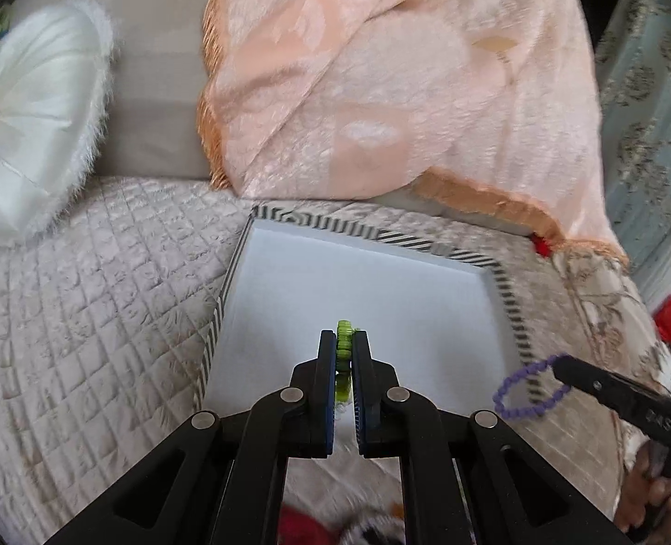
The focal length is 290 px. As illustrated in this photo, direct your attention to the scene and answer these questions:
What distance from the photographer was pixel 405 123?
12.67 inches

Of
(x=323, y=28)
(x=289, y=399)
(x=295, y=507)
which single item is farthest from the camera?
(x=323, y=28)

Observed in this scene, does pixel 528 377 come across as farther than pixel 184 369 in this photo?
Yes

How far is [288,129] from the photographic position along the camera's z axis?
332 mm

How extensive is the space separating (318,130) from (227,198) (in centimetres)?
15.3

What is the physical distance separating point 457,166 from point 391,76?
159 millimetres

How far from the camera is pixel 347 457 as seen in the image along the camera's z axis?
195 millimetres

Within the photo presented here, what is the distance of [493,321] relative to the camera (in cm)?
32.5

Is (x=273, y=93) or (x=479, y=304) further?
(x=479, y=304)

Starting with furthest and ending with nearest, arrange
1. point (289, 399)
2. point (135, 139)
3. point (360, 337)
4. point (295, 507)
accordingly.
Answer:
point (135, 139), point (295, 507), point (360, 337), point (289, 399)

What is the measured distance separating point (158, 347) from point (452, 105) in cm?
43.1

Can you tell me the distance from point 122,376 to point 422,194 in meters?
0.440

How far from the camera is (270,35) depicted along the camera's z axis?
0.241 metres

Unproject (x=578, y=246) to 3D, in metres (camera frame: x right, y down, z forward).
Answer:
(0.561, -0.060, 0.481)

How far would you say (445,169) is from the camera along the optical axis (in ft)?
1.210

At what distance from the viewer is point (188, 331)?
9.10 inches

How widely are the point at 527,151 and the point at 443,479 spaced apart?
0.478m

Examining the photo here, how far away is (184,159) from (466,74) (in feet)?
1.406

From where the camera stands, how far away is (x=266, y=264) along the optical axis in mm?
296

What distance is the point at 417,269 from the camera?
13.64 inches

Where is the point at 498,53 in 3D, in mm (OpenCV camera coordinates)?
(236, -321, 273)

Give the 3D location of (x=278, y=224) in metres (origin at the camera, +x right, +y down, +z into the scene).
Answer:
(-0.066, -0.055, 0.321)

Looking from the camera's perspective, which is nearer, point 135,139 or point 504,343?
point 504,343
